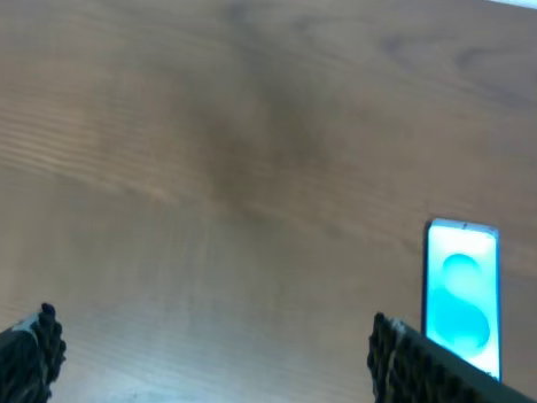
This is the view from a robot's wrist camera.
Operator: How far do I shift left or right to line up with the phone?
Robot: Probably 246 millimetres right.
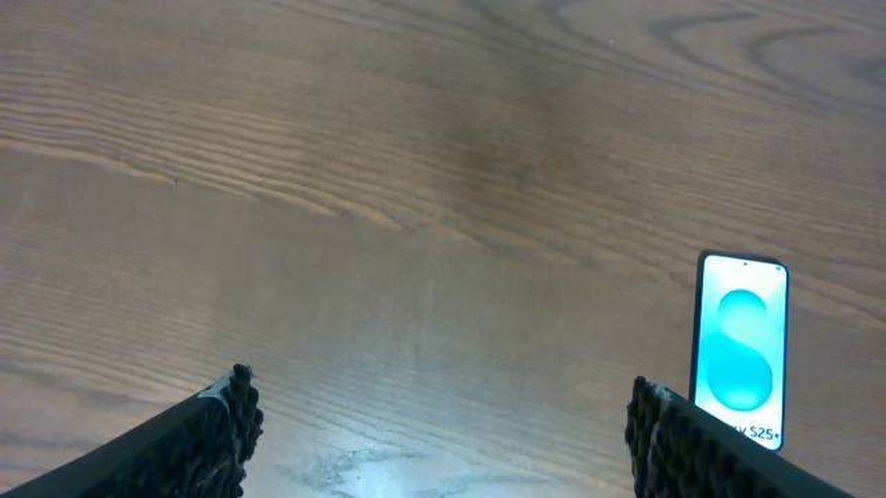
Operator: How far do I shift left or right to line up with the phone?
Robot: Probably 248 millimetres right.
